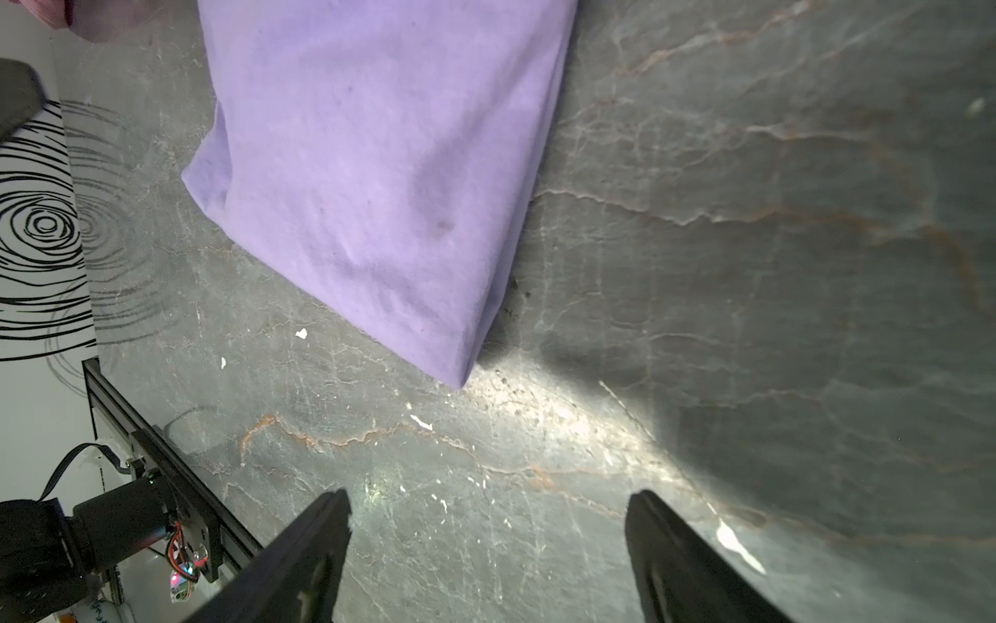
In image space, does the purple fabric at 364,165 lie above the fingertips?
yes
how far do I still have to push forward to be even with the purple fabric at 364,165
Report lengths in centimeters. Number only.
7.0
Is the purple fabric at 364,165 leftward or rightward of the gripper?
left
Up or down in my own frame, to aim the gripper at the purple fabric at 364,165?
up
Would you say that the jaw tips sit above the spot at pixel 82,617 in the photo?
yes
